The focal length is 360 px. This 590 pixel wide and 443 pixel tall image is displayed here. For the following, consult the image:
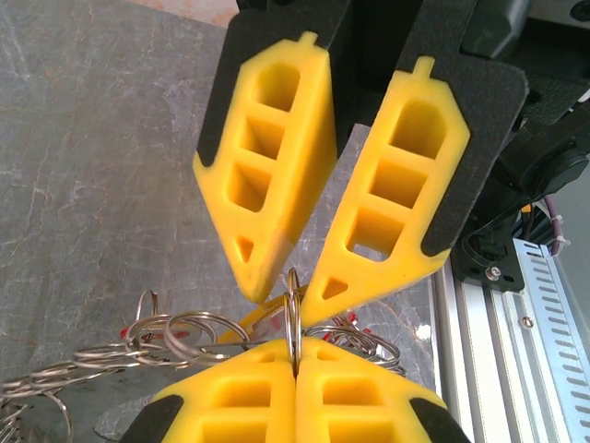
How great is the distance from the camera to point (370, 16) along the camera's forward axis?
0.297 ft

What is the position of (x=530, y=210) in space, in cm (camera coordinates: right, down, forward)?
(27.8, -1.3, 41.6)

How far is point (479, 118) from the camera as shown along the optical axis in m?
0.07

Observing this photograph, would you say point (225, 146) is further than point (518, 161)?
No

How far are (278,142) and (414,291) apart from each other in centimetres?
27.9

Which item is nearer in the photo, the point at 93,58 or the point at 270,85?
the point at 270,85

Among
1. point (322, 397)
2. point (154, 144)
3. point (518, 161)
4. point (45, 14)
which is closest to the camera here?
point (322, 397)

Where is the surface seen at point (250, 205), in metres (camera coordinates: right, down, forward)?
(-0.011, -0.004, 0.096)

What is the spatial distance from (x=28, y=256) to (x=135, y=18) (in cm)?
38.8

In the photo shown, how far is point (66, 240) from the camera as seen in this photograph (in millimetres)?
292

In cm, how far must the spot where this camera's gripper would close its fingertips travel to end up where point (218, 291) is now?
20.9

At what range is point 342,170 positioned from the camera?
0.41 metres

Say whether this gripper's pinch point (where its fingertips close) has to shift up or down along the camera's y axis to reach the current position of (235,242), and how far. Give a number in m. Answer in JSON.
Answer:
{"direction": "up", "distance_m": 0.030}

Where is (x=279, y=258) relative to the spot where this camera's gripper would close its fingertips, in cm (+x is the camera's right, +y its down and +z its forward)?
(-0.4, -2.5, 0.0)

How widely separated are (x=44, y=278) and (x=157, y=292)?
0.08 meters

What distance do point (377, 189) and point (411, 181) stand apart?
10 millimetres

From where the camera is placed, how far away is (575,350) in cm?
32.4

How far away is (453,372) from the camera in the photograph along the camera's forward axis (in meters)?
0.29

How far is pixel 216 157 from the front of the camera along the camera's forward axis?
3.48 inches

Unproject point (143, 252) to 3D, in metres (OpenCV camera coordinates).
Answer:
(-0.122, 0.025, 0.300)

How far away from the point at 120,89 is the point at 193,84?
8.4 cm

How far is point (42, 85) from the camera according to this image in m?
0.39

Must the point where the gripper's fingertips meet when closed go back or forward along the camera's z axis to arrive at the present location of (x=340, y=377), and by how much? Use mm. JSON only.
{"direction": "back", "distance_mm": 22}

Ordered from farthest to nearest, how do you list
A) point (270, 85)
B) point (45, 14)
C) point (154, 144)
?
point (45, 14) → point (154, 144) → point (270, 85)

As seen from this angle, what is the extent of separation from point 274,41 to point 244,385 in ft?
0.25

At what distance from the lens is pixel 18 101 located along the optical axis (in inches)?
14.61

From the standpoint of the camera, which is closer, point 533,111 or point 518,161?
point 533,111
